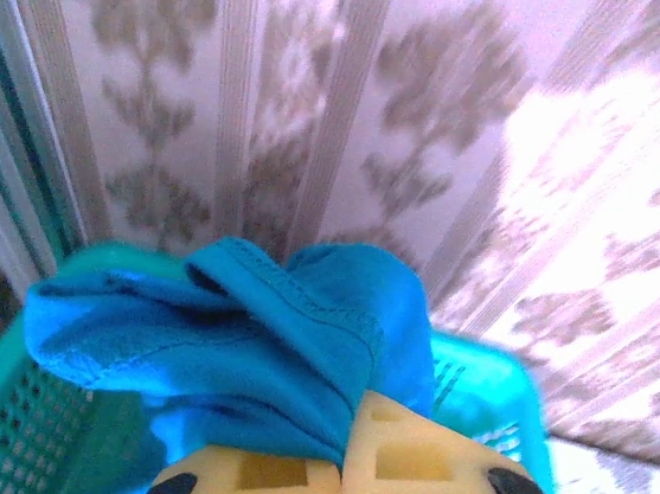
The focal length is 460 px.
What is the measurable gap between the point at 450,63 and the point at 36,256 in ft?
0.965

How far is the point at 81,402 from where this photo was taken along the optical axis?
0.337 metres

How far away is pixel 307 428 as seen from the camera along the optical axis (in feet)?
0.229

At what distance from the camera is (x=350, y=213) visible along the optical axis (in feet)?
0.908

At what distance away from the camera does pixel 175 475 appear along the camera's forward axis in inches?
2.49

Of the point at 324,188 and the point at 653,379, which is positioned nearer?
the point at 324,188

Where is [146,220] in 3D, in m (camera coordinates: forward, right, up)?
(0.316, -0.126, 0.018)

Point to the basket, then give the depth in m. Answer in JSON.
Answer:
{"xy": [10, 440], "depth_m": 0.273}

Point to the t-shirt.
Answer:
(247,346)

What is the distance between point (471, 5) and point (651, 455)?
0.470 metres

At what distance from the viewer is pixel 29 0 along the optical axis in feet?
0.690

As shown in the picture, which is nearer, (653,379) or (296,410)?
(296,410)

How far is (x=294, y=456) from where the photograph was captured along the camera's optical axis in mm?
70

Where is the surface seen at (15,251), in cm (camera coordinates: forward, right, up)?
(30.5, -20.8, -0.3)

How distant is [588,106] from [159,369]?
0.678 feet

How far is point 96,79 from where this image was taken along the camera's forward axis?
237 millimetres

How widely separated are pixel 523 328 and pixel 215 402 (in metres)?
0.303

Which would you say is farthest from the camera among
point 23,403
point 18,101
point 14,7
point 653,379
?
point 653,379

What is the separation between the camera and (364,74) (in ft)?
0.686

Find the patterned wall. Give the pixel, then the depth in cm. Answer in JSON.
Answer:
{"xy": [306, 96], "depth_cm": 22.3}
